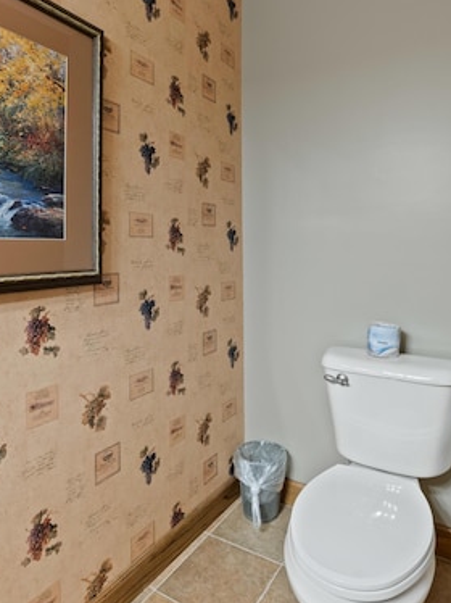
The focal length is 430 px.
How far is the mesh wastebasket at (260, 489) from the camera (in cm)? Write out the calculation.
Edges: (259, 440), (259, 527)
Real size: about 36.6 cm
Size in the image = 527 - 440 = 87 px
Depth = focal length * real size / size in the image = 430 * 36.6 / 87 = 180.9 cm
